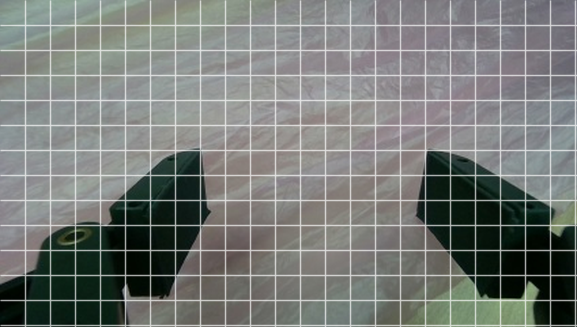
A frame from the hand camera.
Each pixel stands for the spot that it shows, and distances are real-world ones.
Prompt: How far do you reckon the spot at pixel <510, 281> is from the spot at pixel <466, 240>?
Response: 1.2 cm

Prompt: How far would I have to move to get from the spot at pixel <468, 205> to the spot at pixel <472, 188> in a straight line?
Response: 0.4 cm

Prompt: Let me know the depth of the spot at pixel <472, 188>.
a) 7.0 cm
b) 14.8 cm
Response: a

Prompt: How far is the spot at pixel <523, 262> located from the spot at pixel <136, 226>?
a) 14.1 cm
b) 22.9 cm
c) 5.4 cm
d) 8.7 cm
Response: d

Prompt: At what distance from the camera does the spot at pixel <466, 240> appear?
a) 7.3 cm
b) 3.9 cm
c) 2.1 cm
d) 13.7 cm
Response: a

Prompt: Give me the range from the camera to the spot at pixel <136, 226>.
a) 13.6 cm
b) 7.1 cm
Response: b

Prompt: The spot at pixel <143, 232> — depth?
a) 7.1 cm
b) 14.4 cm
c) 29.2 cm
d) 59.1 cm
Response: a

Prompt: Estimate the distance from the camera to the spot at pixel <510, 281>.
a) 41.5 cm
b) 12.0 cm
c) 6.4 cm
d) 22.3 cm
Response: c

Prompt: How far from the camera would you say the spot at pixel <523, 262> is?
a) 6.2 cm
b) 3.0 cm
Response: a

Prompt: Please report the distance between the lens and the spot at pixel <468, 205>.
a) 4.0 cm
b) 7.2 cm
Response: b

